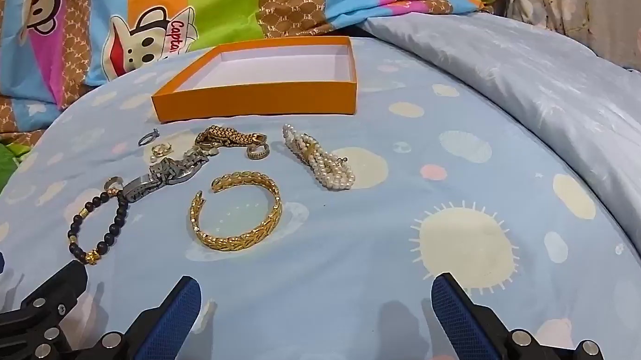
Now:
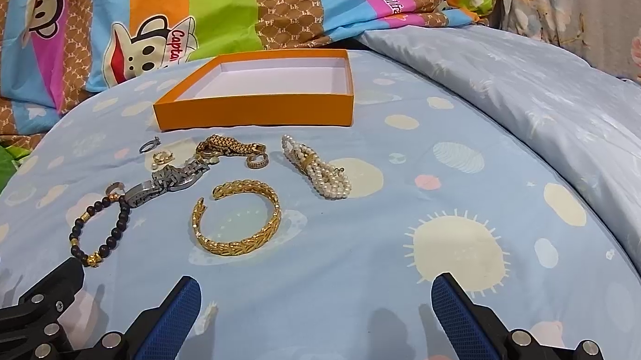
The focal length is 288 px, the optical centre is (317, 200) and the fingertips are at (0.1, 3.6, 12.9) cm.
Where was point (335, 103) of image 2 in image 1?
[337, 91]
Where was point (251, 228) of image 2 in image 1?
[250, 222]
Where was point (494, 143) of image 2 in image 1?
[502, 132]
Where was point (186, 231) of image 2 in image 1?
[184, 226]
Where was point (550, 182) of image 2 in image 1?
[558, 173]
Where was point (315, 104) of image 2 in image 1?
[318, 92]
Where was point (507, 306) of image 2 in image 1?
[514, 303]
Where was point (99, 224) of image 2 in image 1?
[98, 220]
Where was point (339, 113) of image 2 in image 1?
[342, 101]
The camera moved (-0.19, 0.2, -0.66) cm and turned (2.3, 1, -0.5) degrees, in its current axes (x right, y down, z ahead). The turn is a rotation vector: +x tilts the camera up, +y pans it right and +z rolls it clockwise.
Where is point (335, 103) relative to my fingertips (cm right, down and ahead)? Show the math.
Match in image 1: (337, 91)
Lens distortion: small
Corrected for the turn = (337, 91) rotated by (-2.3, -1, 0.5) degrees = (333, 104)
Shift in x = 333 − 335 = -2 px, too small to triangulate
Depth ≈ 24.7 cm
Right of the camera ≈ 1.6 cm
Down from the camera ≈ -8.7 cm
Offset = (right, down, depth) − fingertips = (1.6, -8.7, 24.7) − (0.1, 3.6, 12.9) = (1.5, -12.3, 11.8) cm
Between the fingers? no
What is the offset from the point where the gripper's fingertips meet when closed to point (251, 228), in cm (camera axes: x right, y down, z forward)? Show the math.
Match in image 1: (250, 222)
Lens distortion: small
Corrected for the turn = (250, 222) rotated by (-2.3, -1, 0.5) degrees = (244, 233)
Shift in x = 244 − 251 = -7 px, too small to triangulate
Depth ≈ 17.1 cm
Right of the camera = (x − centre x) × depth ÷ focal length = (251 − 317) × 17.1 ÷ 288 = -3.9 cm
Down from the camera = (y − centre y) × depth ÷ focal length = (228 − 200) × 17.1 ÷ 288 = 1.7 cm
Offset = (right, down, depth) − fingertips = (-3.9, 1.7, 17.1) − (0.1, 3.6, 12.9) = (-4.0, -1.9, 4.2) cm
Between the fingers? no
